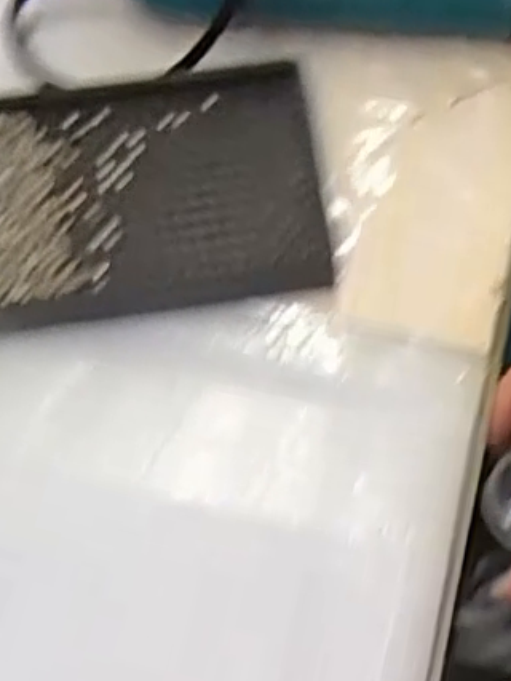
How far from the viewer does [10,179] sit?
0.380 meters

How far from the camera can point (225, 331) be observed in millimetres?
368

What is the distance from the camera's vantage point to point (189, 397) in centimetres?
36.0

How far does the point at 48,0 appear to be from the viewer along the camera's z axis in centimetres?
40.9

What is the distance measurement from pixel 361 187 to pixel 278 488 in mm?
124

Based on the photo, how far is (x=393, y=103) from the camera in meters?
0.396

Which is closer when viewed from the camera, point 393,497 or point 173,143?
point 393,497

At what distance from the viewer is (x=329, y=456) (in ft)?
1.151

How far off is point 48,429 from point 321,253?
0.119 m

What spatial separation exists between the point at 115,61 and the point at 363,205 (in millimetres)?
121

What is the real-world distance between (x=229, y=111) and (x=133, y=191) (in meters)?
0.049

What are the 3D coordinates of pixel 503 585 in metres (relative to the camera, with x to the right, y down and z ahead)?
(0.091, 0.090, 0.349)

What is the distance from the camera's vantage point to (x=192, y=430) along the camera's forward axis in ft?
1.167

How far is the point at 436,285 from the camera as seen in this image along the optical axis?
372 mm

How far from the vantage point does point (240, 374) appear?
1.189ft

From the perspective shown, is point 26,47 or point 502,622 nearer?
point 502,622

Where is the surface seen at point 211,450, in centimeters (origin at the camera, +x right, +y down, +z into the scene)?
(-1.6, 4.0, 35.3)

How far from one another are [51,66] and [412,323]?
18.5cm

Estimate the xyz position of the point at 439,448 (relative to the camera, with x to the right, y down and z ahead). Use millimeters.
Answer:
(66, 39, 348)

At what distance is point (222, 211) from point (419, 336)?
87 mm
